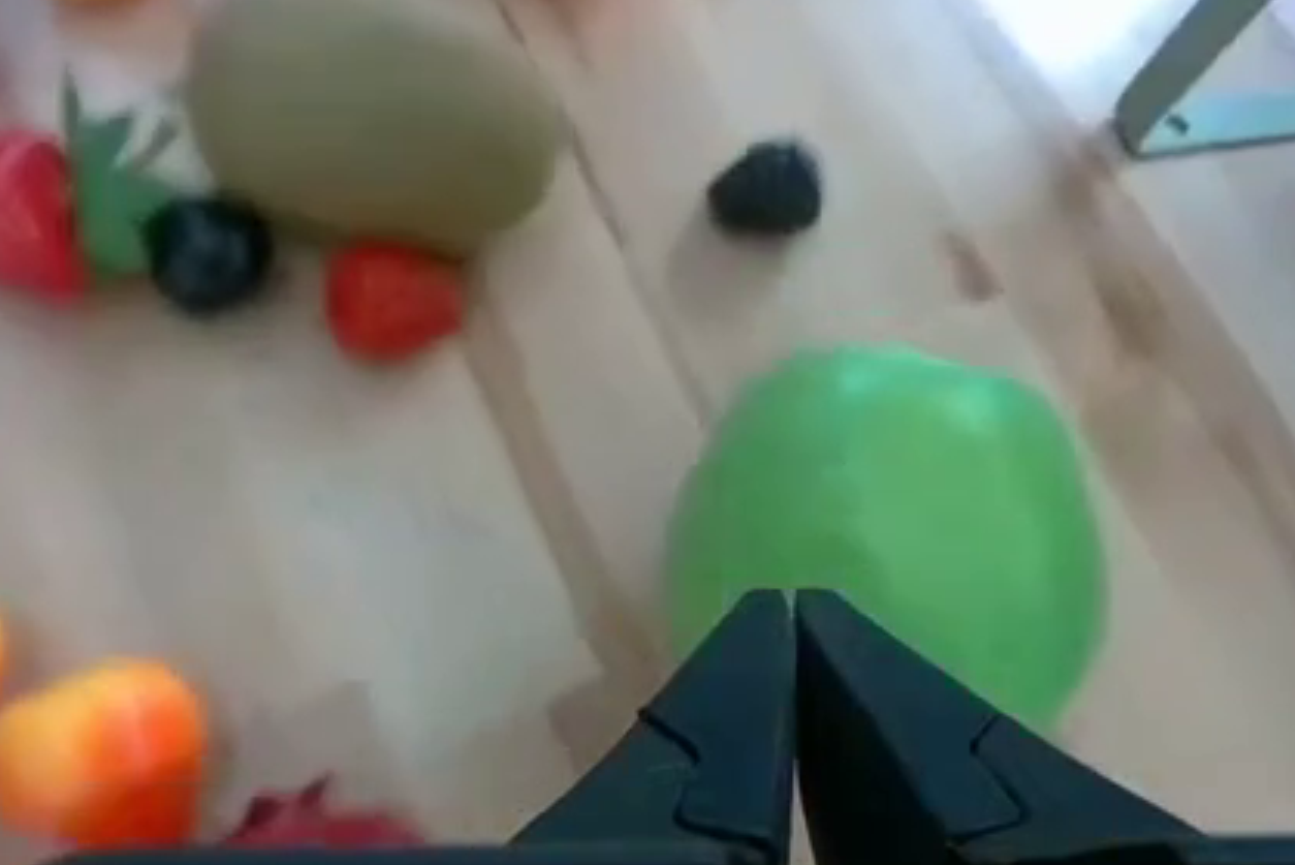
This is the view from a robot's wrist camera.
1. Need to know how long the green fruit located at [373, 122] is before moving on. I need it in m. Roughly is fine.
0.07 meters
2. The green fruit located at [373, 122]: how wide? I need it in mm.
46 millimeters
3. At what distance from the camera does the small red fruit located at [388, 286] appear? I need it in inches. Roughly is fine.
8 inches
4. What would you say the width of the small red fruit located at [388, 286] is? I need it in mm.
26 millimeters
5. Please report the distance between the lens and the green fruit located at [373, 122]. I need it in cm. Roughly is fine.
19 centimeters
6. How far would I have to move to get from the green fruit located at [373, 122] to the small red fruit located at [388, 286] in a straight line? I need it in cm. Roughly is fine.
3 centimeters
